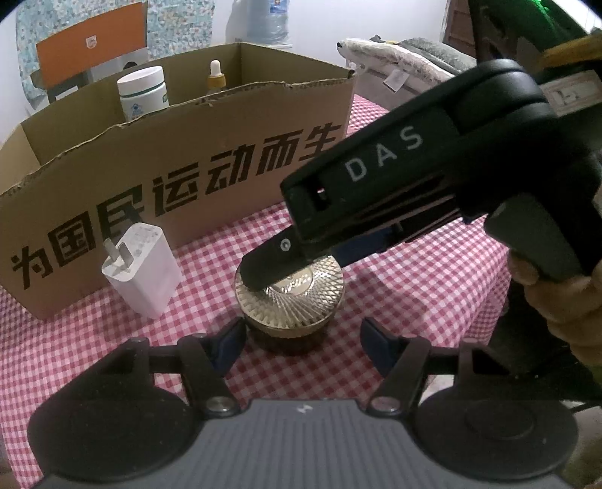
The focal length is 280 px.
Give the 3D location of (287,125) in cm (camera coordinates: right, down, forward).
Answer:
(-1.2, -9.2, 18.1)

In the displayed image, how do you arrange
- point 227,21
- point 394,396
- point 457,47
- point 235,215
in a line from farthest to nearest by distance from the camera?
point 457,47, point 227,21, point 235,215, point 394,396

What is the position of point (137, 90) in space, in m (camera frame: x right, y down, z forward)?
(-0.163, -0.165, 0.206)

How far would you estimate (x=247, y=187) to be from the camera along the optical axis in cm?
20.4

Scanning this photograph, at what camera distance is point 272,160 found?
0.653ft

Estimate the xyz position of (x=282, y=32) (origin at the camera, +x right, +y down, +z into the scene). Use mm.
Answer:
(-129, -1384, 1319)

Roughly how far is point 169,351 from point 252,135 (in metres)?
0.14

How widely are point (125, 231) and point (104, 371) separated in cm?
12.2

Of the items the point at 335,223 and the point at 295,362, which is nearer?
the point at 335,223

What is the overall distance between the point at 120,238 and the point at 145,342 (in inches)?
4.29

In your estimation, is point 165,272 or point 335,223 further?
point 165,272

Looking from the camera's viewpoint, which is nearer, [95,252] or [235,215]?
[95,252]

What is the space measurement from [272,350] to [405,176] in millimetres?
133

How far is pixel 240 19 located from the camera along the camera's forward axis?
1276mm

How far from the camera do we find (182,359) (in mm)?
84

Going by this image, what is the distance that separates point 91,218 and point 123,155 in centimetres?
4.6

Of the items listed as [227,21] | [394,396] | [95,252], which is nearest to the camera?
[394,396]

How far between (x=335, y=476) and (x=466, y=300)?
0.612ft

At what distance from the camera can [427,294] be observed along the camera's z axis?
0.19 meters

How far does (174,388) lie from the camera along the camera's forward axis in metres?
0.14

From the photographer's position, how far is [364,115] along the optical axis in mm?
372

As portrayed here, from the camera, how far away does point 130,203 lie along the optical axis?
15.0 cm

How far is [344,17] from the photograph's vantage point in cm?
155.0
